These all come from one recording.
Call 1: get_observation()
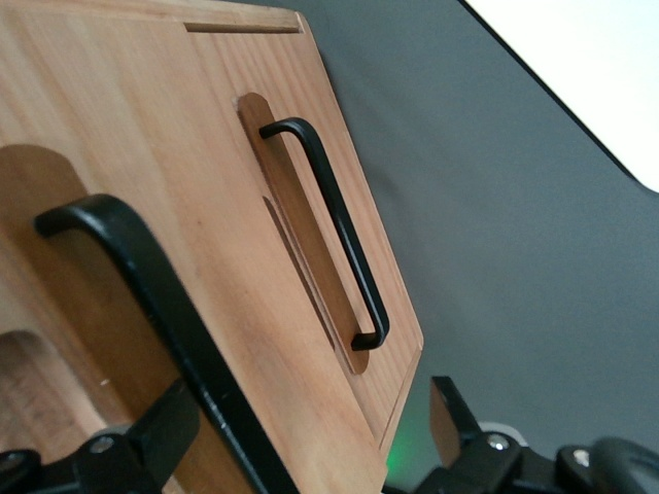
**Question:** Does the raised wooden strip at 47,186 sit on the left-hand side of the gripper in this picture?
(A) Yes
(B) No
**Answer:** (A) Yes

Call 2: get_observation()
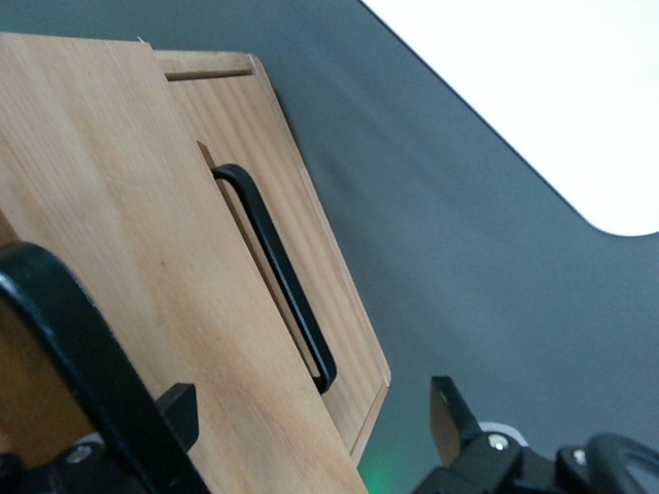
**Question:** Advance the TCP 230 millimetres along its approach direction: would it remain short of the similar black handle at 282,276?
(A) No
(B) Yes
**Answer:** (A) No

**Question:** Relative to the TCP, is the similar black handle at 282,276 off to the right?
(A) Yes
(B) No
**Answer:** (B) No

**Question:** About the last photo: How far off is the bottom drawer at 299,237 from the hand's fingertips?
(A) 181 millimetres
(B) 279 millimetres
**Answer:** (A) 181 millimetres

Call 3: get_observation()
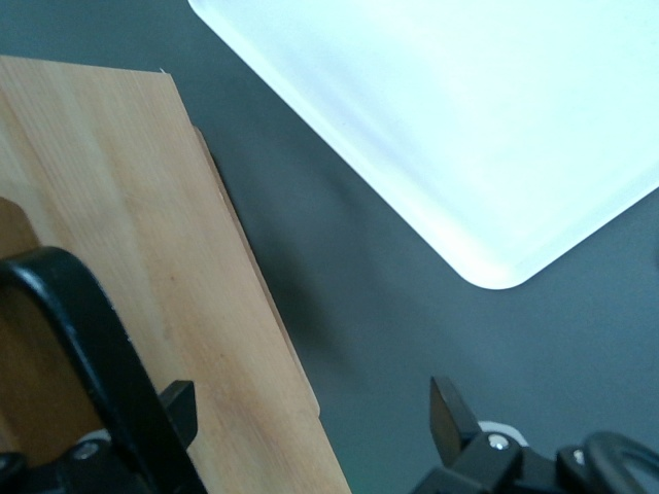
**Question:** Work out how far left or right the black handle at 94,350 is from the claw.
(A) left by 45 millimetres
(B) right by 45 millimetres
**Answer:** (A) left by 45 millimetres

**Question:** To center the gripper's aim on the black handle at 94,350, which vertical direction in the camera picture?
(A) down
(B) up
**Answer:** (B) up

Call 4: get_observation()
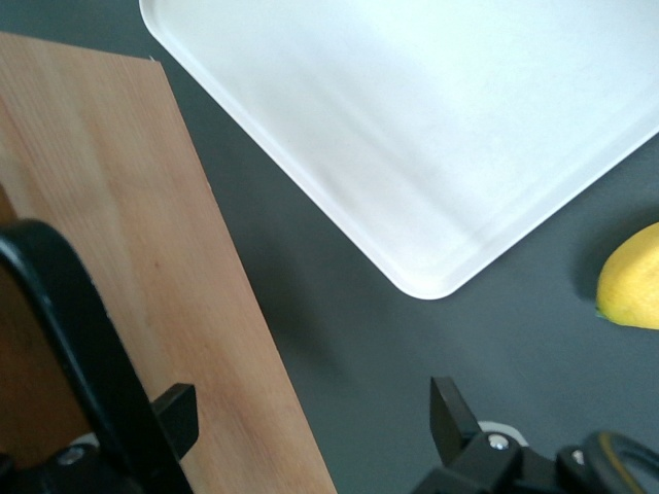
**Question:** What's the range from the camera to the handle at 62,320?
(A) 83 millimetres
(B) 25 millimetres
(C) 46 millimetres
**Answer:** (A) 83 millimetres

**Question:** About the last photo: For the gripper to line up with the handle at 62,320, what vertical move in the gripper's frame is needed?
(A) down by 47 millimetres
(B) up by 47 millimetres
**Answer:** (B) up by 47 millimetres

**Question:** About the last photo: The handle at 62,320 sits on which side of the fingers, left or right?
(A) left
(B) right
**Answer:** (A) left

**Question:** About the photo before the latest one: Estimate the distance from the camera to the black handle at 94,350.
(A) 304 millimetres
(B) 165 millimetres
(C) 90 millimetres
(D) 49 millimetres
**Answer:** (C) 90 millimetres

